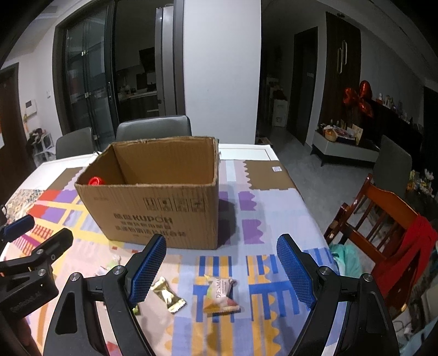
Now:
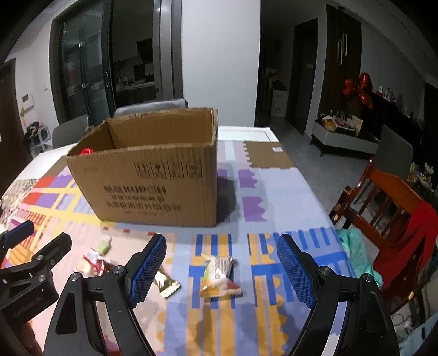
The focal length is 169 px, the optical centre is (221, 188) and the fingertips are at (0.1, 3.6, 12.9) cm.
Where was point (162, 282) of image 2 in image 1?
[169, 299]
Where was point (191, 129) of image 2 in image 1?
[194, 157]
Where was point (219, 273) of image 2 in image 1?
[220, 293]
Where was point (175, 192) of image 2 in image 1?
[180, 222]
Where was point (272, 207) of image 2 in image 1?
[270, 229]
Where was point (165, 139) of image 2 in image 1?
[170, 165]
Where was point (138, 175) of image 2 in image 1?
[146, 207]
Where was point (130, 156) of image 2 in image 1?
[139, 191]
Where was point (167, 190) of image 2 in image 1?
[173, 220]
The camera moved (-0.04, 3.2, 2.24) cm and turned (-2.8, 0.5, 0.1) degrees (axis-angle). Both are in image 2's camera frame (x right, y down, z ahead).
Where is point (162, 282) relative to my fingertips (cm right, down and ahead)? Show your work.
In image 1: (169, 299)
Lens distortion: too large to triangulate
Depth by eye ≈ 18.8 cm
Right of the camera ≈ -7.8 cm
Down from the camera ≈ 12.4 cm
Offset = (right, down, depth) - fingertips = (-7.8, 12.4, 18.8) - (0.1, 3.6, 12.9) = (-7.9, 8.8, 5.9) cm
Would the fingertips close on that exact spot? no
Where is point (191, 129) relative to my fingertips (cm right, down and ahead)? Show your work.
In image 1: (194, 157)
Lens distortion: too large to triangulate
Depth by eye ≈ 29.9 cm
Right of the camera ≈ -5.6 cm
Down from the camera ≈ -11.1 cm
Offset = (right, down, depth) - fingertips = (-5.6, -11.1, 29.9) - (0.1, 3.6, 12.9) = (-5.7, -14.7, 17.0) cm
Would the fingertips close on that exact spot? no
